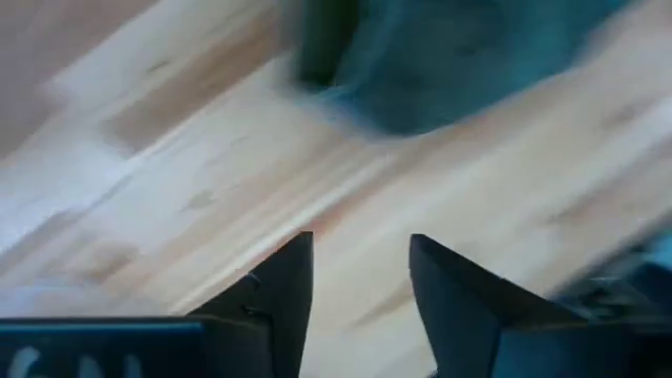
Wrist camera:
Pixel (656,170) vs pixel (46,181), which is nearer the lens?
pixel (46,181)

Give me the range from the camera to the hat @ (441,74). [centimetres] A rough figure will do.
18 centimeters

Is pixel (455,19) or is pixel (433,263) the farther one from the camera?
pixel (455,19)

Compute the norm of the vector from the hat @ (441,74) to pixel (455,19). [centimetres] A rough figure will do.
3 centimeters

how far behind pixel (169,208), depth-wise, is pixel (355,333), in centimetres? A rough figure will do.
9 centimeters

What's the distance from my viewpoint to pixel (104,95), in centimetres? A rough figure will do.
15 centimeters

